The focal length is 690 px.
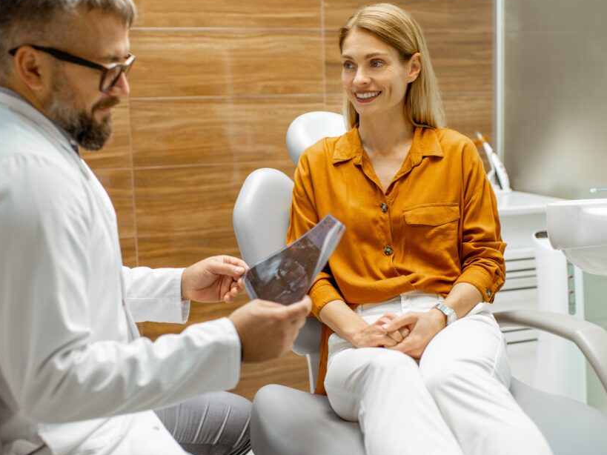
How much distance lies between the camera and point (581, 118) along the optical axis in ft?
9.82

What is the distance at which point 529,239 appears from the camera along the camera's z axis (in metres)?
2.90

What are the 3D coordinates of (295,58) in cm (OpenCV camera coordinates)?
(-4, -78, 316)

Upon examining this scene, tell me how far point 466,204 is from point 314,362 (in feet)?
1.99

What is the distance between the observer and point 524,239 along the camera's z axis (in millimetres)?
2891

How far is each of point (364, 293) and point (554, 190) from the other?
185 cm

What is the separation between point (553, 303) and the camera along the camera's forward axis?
8.37 ft

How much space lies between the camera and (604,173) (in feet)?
9.46

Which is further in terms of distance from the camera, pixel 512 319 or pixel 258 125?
pixel 258 125

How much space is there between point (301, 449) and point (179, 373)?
509 mm

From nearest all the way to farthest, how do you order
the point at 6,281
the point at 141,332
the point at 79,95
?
the point at 6,281, the point at 79,95, the point at 141,332

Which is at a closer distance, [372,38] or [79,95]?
[79,95]

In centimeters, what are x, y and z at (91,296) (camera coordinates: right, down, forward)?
(-34, 11, 110)

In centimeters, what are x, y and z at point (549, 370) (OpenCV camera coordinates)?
(90, 52, 253)

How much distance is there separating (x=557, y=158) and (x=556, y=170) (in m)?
0.06

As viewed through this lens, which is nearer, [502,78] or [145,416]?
[145,416]

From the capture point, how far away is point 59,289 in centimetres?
96

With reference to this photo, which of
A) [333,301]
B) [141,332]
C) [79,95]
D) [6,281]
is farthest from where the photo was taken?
[141,332]

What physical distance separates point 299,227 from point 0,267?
0.97 meters

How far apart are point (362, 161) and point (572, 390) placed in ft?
4.19

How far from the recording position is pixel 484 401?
136 centimetres

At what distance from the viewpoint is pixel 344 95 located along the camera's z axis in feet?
6.70

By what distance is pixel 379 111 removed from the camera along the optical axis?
190 centimetres
